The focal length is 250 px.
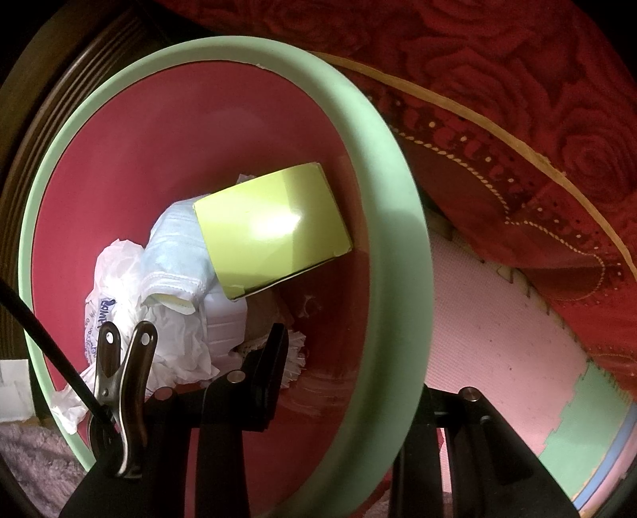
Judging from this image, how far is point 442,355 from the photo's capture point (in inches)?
9.93

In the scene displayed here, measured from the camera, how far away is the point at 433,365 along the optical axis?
25.2 centimetres

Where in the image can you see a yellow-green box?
[270, 232]

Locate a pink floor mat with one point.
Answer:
[497,350]

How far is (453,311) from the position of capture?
0.257 m

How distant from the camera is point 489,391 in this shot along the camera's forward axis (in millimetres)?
240

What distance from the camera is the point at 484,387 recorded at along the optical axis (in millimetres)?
242

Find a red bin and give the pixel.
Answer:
(398, 279)
